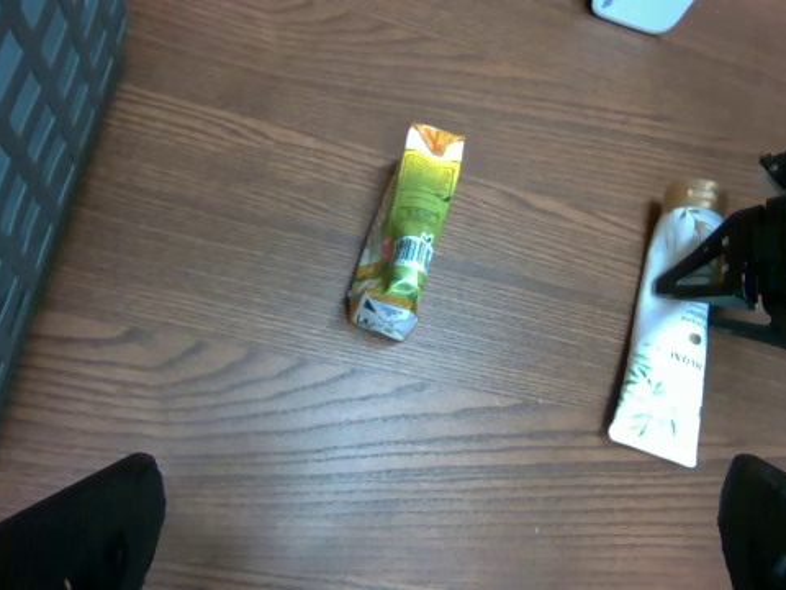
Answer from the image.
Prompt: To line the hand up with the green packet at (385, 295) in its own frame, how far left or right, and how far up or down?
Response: left: 27 mm, then down: 64 mm

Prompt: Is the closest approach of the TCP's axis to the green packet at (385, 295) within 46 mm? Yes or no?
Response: no

